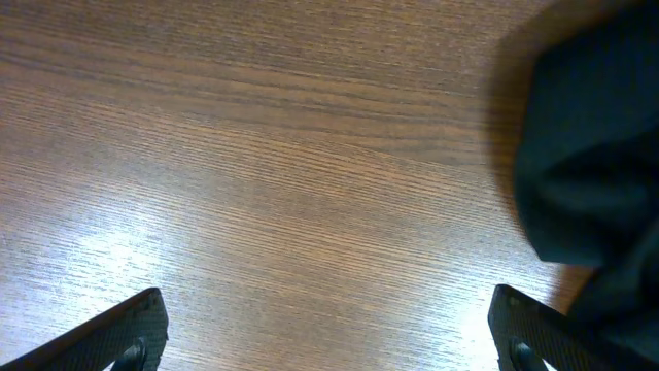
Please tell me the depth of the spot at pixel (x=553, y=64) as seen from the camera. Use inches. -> Around 6.5in.
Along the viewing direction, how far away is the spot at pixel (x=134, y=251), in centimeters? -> Roughly 21.6cm.
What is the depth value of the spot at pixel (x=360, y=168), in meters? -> The camera is 0.190m from the spot at pixel (x=360, y=168).
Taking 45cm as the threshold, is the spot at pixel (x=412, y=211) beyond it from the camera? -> nope
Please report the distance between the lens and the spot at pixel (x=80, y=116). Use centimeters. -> Around 19.6cm.
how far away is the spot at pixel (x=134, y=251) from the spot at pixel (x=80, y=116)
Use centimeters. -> Roughly 8.9cm.
